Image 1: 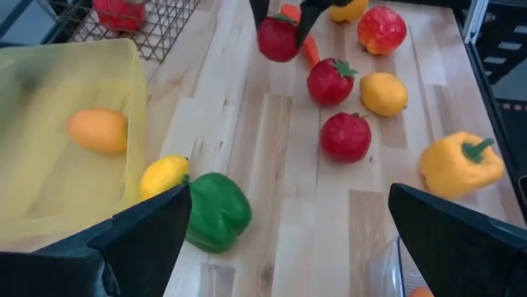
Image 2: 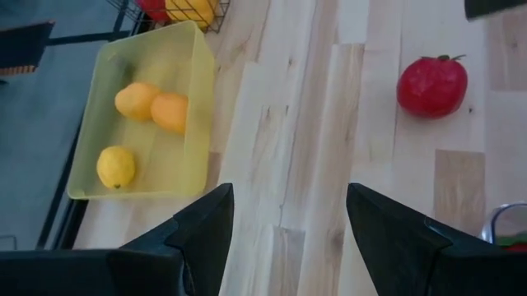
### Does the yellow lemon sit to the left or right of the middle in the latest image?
left

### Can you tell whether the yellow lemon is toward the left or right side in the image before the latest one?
right

